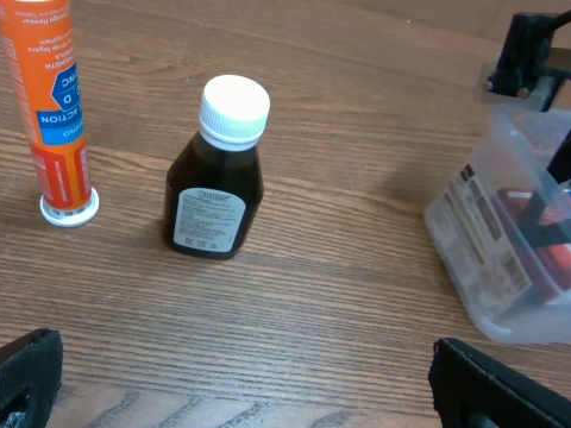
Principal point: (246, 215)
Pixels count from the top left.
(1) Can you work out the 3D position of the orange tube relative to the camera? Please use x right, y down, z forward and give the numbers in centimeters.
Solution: (-7.7, -7.0, 13.9)
